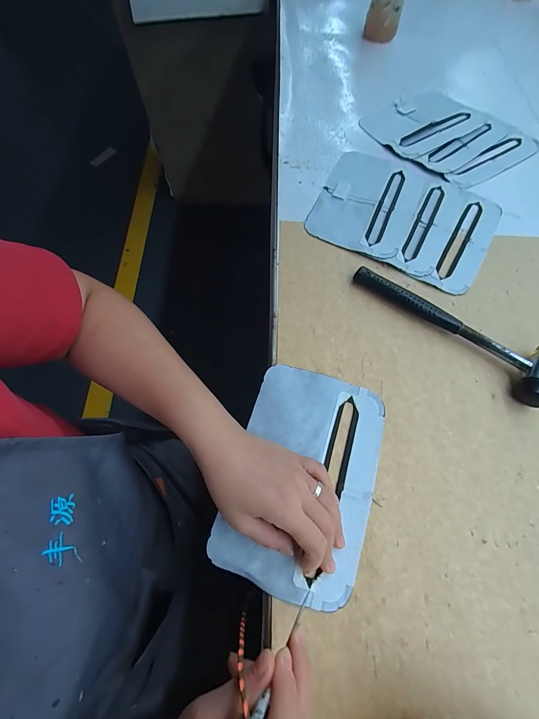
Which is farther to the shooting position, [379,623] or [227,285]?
[227,285]

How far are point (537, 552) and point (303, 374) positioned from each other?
26.1 centimetres

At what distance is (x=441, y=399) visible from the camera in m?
0.327

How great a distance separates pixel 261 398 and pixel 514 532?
0.859ft

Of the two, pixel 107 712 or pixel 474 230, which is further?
pixel 474 230

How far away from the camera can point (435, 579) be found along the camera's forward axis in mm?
263

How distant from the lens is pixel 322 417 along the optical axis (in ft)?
1.023

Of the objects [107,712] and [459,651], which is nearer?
[459,651]

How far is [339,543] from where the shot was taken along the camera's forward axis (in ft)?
0.864

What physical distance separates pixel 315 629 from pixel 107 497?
7.59 inches

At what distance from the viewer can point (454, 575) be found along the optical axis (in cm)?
26.4

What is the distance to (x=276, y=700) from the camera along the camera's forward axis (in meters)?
0.179

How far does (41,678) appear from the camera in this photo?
162mm

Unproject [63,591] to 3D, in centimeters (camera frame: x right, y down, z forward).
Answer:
(-12.0, 13.5, 18.0)

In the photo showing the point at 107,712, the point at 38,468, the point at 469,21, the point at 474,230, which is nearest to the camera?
the point at 38,468

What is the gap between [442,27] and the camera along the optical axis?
27.25 inches

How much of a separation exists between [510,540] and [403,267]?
30.5cm

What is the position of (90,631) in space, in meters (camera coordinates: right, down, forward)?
(-0.111, 0.169, 0.192)

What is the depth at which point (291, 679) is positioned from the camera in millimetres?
189

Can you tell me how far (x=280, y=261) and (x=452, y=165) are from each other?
33.0cm

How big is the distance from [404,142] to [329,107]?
0.155 metres

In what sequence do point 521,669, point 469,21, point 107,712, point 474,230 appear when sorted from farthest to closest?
1. point 469,21
2. point 474,230
3. point 107,712
4. point 521,669

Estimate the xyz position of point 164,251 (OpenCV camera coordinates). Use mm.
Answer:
(-530, -541, 1553)
